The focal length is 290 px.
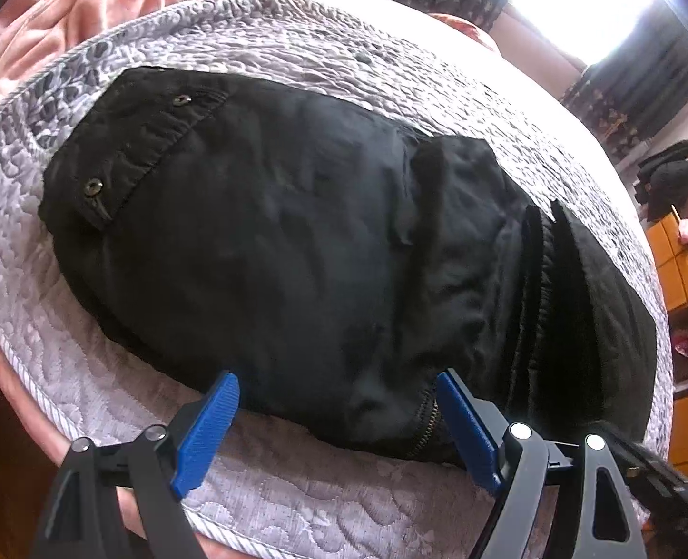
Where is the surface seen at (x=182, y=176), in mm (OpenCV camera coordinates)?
(-86, -57, 134)

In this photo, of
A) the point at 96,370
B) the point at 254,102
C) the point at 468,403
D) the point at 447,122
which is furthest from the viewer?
the point at 447,122

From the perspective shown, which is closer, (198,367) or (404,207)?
(198,367)

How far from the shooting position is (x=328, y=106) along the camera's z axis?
0.181m

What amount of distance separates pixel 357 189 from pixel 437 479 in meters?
0.192

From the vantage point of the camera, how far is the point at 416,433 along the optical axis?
0.450 feet

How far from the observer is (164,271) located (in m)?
0.124

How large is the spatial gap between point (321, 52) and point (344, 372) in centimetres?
39.1

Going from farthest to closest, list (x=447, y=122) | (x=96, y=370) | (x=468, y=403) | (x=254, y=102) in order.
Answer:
(x=447, y=122) > (x=254, y=102) > (x=96, y=370) > (x=468, y=403)

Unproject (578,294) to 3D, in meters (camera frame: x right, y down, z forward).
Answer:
(0.159, 0.008, 0.151)

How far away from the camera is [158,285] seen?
123 millimetres

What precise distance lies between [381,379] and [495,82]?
0.767m

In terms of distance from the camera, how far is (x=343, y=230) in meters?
0.155

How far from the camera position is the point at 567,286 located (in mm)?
162

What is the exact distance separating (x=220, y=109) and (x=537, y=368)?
266 mm

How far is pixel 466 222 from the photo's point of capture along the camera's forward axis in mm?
183

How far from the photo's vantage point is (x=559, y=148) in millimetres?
471

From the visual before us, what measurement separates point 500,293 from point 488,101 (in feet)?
1.473

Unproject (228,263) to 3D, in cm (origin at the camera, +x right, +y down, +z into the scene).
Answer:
(-5.5, -0.8, 13.3)

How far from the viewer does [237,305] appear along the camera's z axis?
0.131 meters

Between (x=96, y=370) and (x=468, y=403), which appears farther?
(x=96, y=370)

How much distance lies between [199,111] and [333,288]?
141mm

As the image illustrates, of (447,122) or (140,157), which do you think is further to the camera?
(447,122)
